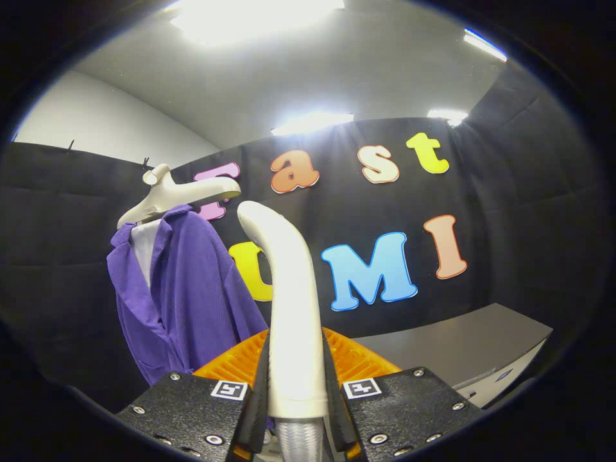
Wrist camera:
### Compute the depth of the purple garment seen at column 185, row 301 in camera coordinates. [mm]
Approx. 292 mm.

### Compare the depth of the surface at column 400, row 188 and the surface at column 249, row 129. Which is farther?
The surface at column 249, row 129.

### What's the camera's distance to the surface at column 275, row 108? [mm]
Approx. 2417 mm.

